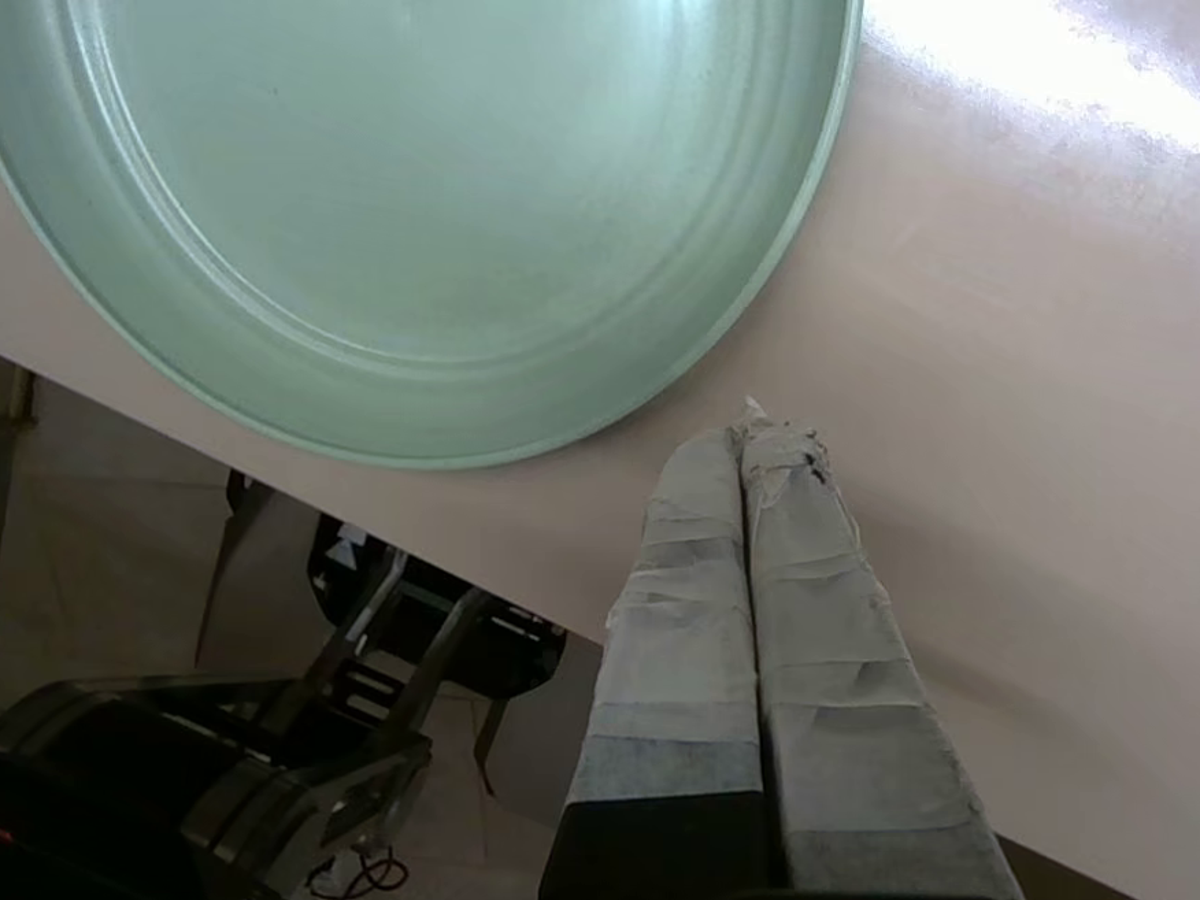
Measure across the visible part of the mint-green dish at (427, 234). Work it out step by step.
True size ≈ 17.0 cm
Opposite edges: (40, 234), (792, 234)
Apparent size = 792 - 40 = 752 px
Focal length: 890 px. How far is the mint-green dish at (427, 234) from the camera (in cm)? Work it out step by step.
Distance = focal length · true size / apparent size = 890 · 17.0 / 752 = 20.1 cm
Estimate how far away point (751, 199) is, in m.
0.193
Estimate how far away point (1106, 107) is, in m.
0.177
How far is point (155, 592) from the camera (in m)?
1.364
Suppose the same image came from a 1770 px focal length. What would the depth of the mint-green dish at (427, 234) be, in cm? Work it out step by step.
Distance = focal length · true size / apparent size = 1770 · 17.0 / 752 = 40.0 cm
